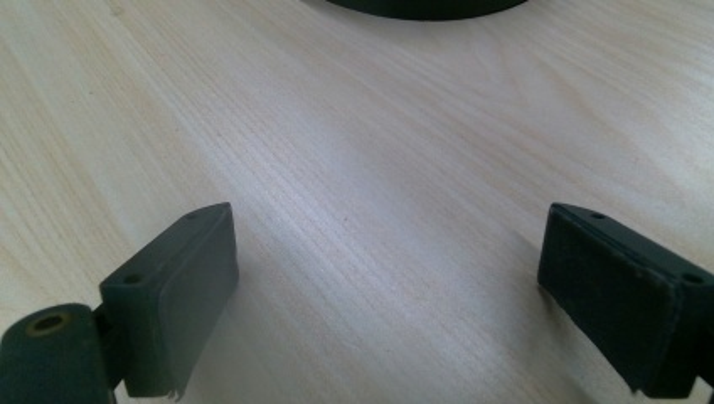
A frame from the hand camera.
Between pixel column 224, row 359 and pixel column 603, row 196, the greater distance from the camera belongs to pixel column 603, row 196.
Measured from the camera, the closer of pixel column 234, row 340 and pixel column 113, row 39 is pixel column 234, row 340.
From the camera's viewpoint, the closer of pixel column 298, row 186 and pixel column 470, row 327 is pixel column 470, row 327.
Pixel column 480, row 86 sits 13.5 centimetres from the camera.
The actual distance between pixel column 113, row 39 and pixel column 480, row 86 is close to 14.8 centimetres.
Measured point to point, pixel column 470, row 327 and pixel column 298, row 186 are 6.4 centimetres apart.
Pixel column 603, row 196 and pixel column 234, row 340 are 11.6 centimetres apart.
